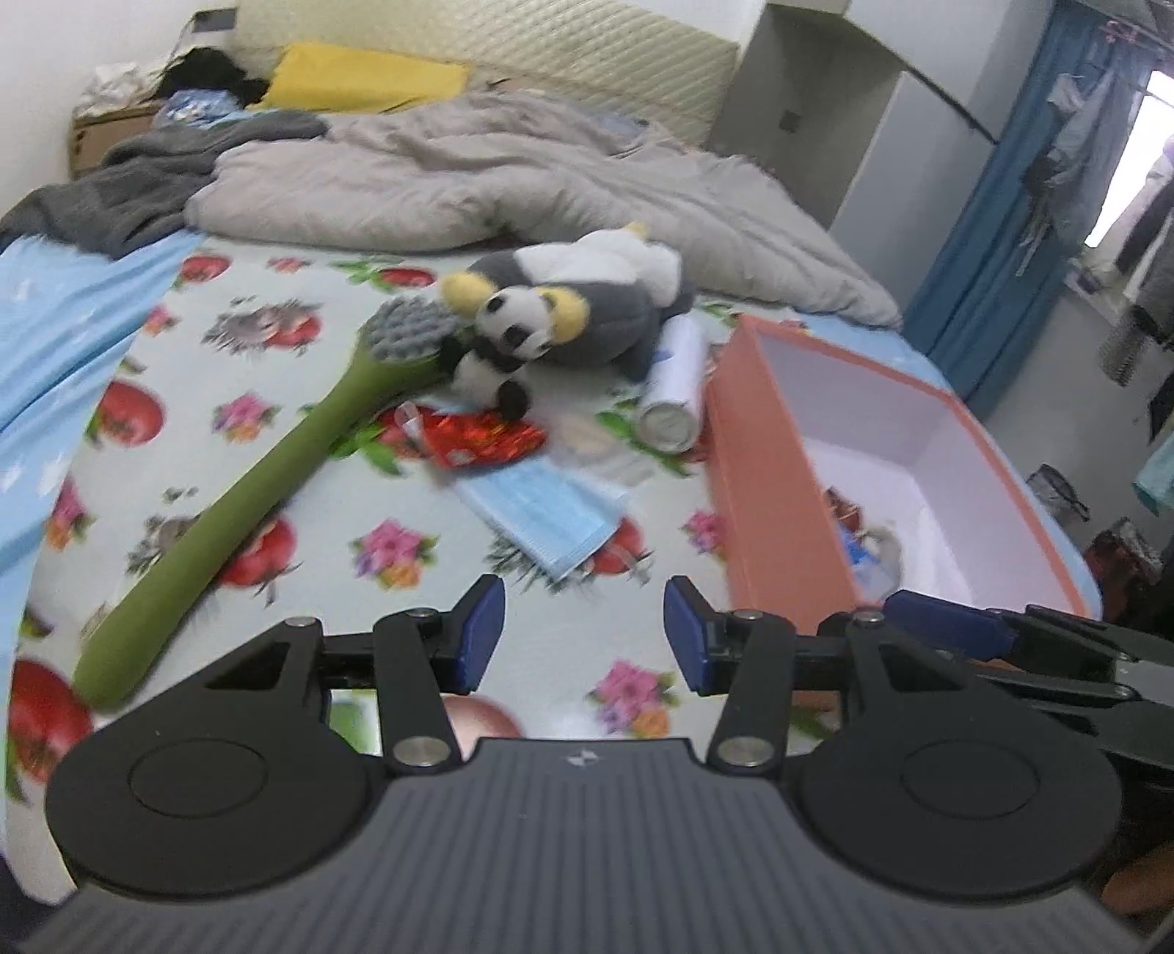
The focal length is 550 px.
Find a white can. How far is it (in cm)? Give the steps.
Position in the image: (670, 405)
Endpoints: (649, 375), (702, 391)
Apparent span = √((702 − 649)² + (391 − 375)²) = 55 px
Physical span ≈ 5.2 cm
Depth = focal length × physical span ÷ apparent span = 550 × 5.2 ÷ 55 = 52.0 cm
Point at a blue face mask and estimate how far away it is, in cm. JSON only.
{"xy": [556, 518], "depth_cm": 39.8}
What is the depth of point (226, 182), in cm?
56.9
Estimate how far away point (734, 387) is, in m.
0.483
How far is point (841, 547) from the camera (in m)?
0.280
